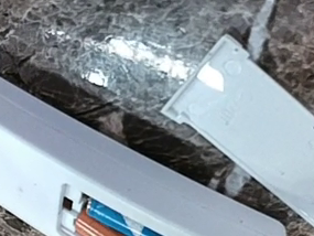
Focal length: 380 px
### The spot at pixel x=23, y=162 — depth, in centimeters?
10.2 cm

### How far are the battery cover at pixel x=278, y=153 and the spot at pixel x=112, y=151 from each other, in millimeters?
44 mm

